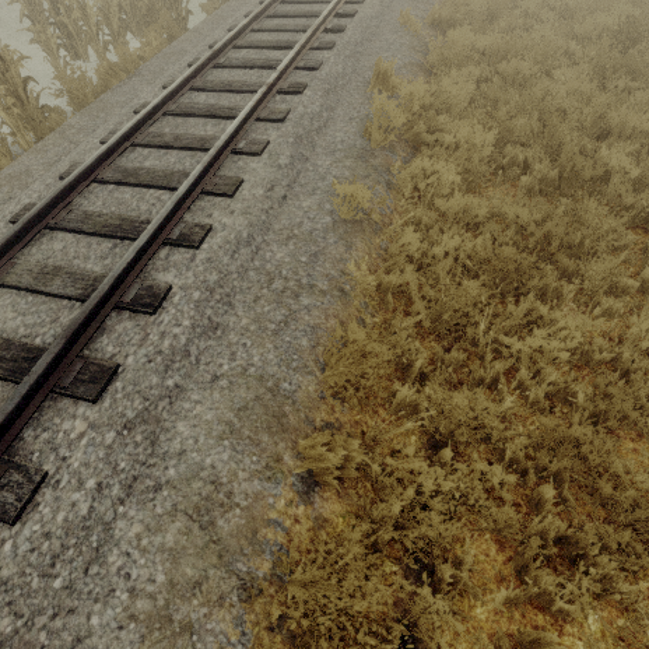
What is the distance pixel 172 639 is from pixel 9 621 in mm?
987

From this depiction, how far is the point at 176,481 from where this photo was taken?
3.14 m

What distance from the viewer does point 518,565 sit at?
3188 mm

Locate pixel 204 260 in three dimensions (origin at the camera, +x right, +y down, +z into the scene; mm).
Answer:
(-1256, -654, 4589)

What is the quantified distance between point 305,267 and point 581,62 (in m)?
6.87

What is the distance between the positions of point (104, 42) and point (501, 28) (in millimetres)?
8876

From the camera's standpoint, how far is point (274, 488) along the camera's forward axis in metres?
3.19

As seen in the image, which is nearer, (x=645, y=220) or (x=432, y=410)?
(x=432, y=410)

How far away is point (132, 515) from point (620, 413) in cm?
384

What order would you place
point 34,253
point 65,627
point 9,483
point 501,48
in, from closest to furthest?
point 65,627, point 9,483, point 34,253, point 501,48

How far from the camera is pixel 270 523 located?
306 cm

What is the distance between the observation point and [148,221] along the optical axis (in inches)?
197

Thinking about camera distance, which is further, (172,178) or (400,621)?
(172,178)

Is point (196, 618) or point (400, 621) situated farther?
point (400, 621)

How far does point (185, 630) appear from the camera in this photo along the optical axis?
2.53m

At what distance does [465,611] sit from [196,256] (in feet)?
12.7

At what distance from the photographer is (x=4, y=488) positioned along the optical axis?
9.47ft

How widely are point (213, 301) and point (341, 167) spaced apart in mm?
2867

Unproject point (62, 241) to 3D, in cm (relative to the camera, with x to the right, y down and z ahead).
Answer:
(-298, -94, 488)

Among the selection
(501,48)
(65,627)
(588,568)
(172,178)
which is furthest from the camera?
(501,48)

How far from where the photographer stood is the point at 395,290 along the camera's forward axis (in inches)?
195

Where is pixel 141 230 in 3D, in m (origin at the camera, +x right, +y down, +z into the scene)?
(-2.05, -1.05, 4.88)

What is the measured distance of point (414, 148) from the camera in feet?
23.1
